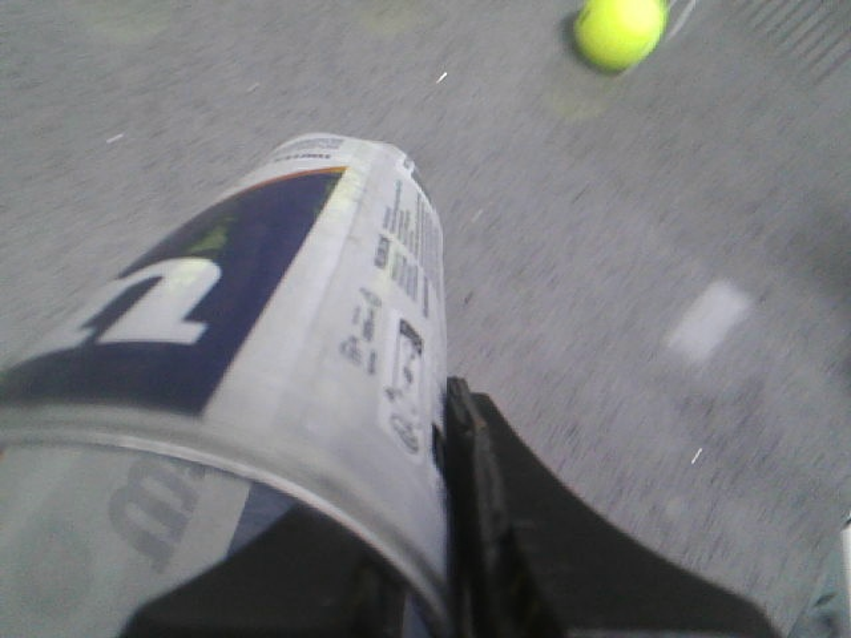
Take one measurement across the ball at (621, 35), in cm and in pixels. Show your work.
Real size ≈ 6.4 cm
Edges: (575, 35), (661, 35)
Size in the image = 661 − 575 = 86 px
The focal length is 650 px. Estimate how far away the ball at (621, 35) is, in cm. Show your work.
Depth = focal length × real size ÷ size in the image = 650 × 6.4 ÷ 86 = 48.4 cm
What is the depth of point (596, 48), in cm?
50.0
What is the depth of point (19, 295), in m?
0.31
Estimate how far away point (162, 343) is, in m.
0.08
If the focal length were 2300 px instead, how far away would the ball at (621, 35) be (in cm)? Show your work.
Depth = focal length × real size ÷ size in the image = 2300 × 6.4 ÷ 86 = 171.2 cm
